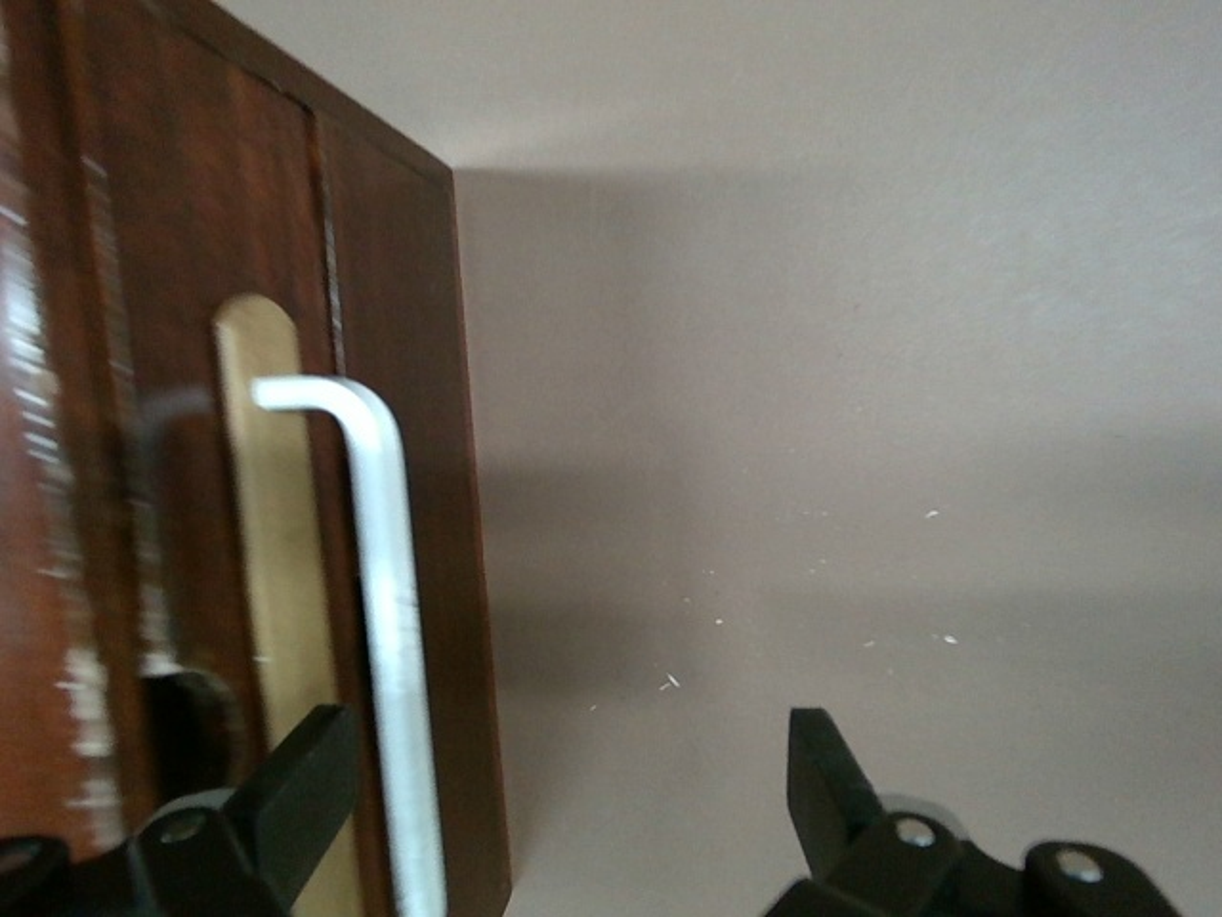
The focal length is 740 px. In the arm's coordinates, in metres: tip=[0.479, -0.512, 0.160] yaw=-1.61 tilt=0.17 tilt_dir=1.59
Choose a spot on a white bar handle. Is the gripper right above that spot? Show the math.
White bar handle: at (367, 421)
Going straight down, the gripper lands at: (659, 567)
Gap right in the image ≈ -0.052 m
Gap up in the image ≈ 0.072 m
Image right, in the arm's axes = (cos(yaw), sin(yaw)) = (cos(-1.61), sin(-1.61)) = (-0.039, -0.999)
Image up, in the arm's axes = (-sin(yaw), cos(yaw)) = (0.999, -0.039)
Move = gap right * image right + gap up * image up = -0.052 * (-0.039, -0.999) + 0.072 * (0.999, -0.039) = (0.074, 0.049) m
Target = tip + move = (0.479, -0.512) + (0.074, 0.049) = (0.553, -0.463) m
Length of the move = sqrt(0.074^2 + 0.049^2) = 0.089 m
Lined up (within 0.02 m)? 0.089 >= 0.02, so no
